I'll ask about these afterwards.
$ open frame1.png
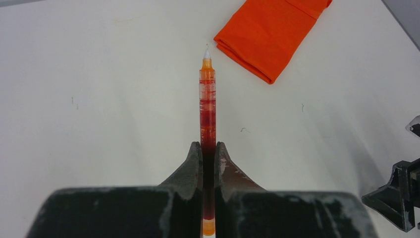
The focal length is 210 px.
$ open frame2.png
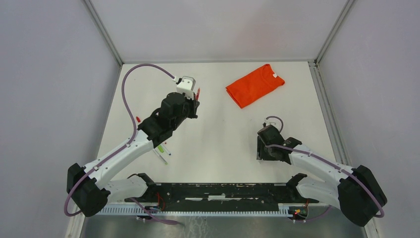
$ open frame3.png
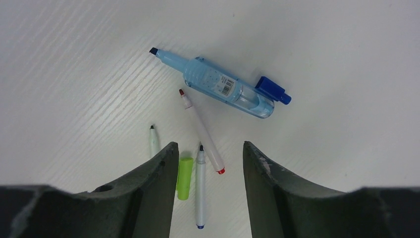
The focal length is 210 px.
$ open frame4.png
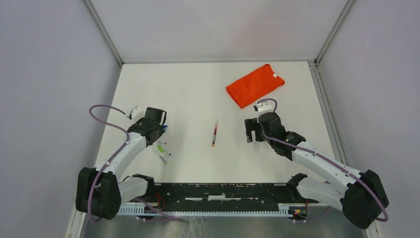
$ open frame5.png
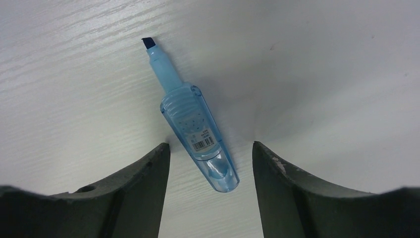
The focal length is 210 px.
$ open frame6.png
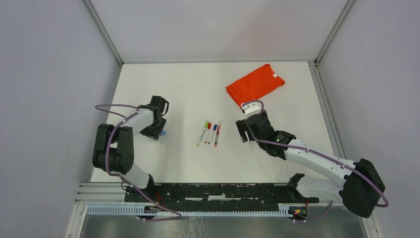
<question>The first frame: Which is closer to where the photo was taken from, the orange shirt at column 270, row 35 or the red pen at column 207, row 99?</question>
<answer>red pen</answer>
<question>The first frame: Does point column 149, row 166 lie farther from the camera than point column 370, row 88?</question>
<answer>No.</answer>
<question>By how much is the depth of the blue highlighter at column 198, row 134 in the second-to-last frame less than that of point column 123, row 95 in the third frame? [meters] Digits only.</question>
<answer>0.050</answer>
